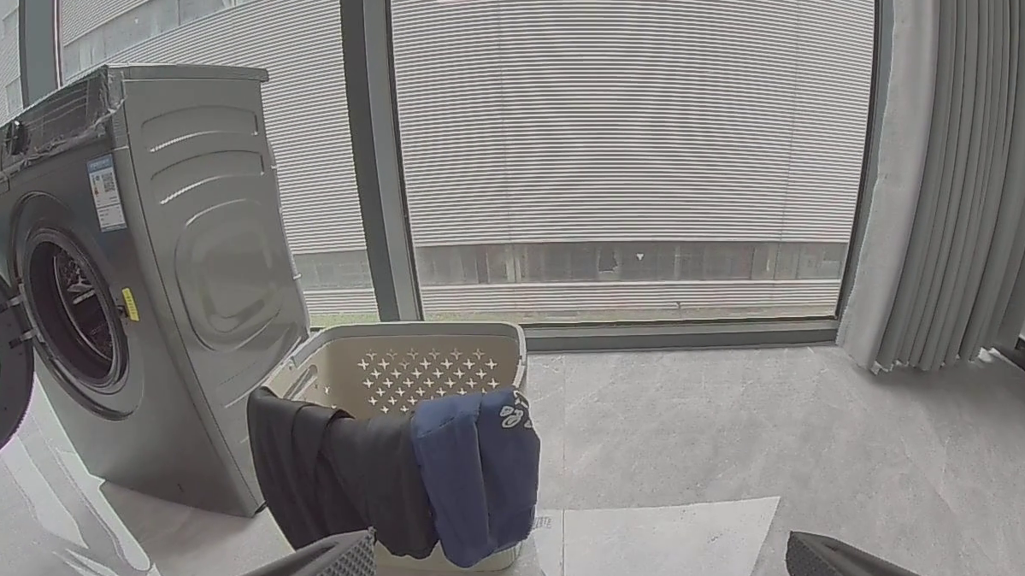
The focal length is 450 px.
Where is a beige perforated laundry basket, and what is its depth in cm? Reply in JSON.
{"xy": [367, 371], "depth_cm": 77.6}
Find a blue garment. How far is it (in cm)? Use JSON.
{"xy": [475, 444], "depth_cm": 50.0}
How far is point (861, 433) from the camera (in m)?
0.954
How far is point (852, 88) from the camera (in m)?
1.134
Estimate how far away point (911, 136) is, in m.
0.915
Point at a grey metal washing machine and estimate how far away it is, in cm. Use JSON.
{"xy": [196, 243], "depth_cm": 61.0}
